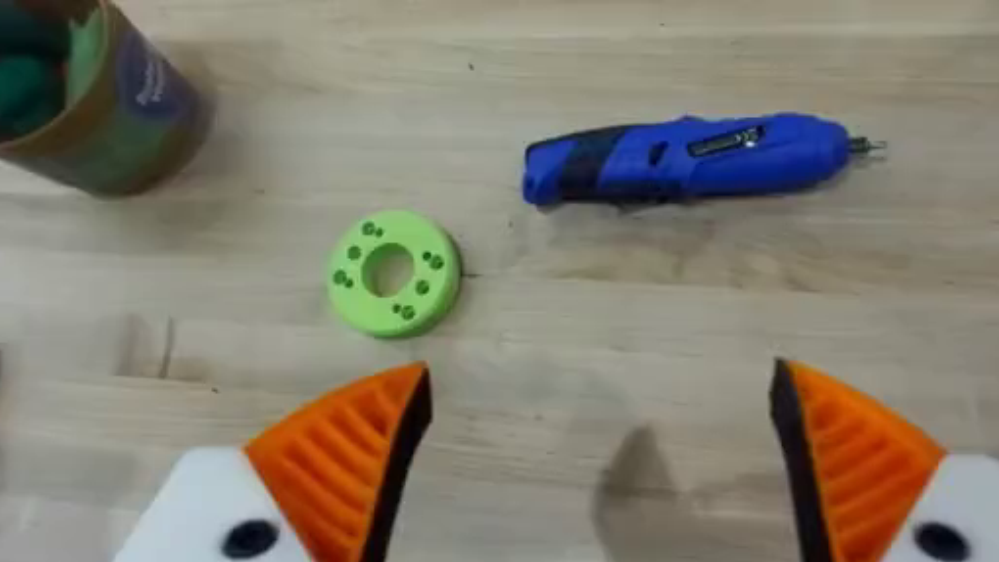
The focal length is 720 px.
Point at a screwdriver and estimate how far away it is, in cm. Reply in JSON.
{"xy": [686, 159], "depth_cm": 44.1}
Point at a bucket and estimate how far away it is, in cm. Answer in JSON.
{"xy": [69, 89], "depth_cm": 48.4}
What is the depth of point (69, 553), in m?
0.495
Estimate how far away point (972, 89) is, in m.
0.465
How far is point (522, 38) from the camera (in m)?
0.528
